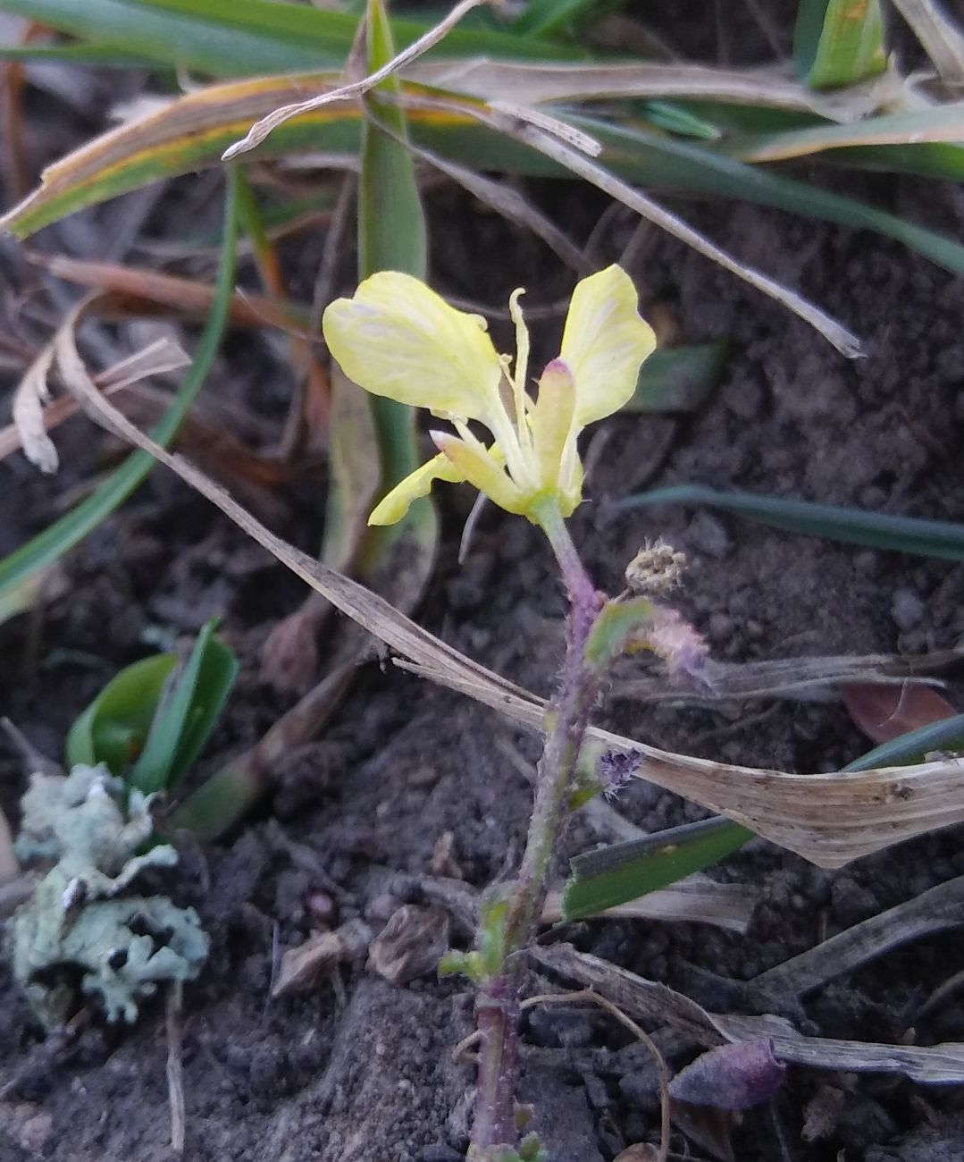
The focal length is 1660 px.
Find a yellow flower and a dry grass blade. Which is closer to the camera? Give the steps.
Yellow flower: pixel (492, 384), depth ≈ 11.3 cm
Dry grass blade: pixel (653, 86), depth ≈ 15.2 cm
Comparison: 11.3 < 15.2
Answer: yellow flower
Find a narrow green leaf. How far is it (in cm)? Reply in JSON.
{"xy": [646, 863], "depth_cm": 12.3}
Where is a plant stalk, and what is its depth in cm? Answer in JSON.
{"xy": [533, 860], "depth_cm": 10.6}
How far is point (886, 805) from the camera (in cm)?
11.9
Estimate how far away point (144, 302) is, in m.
0.173
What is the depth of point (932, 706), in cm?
13.5
